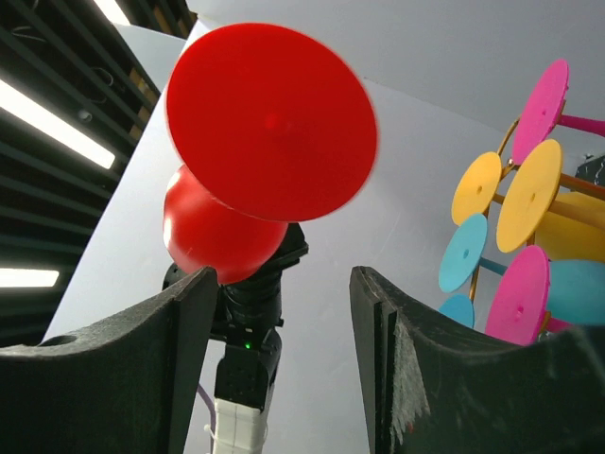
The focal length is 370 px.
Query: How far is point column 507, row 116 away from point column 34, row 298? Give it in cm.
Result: Roughly 293 centimeters.
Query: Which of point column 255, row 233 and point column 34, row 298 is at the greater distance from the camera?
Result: Point column 34, row 298.
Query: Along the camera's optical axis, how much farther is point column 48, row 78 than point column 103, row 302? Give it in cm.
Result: Roughly 110 centimeters.
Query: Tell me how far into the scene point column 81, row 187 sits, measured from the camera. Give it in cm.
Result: Roughly 253 centimeters.
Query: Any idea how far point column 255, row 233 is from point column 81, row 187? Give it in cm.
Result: Roughly 279 centimeters.
